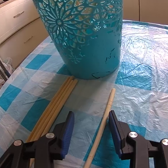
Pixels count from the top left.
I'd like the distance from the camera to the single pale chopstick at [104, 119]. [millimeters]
125
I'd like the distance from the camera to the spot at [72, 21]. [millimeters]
103
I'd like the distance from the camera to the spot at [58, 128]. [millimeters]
89
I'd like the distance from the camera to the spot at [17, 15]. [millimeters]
819
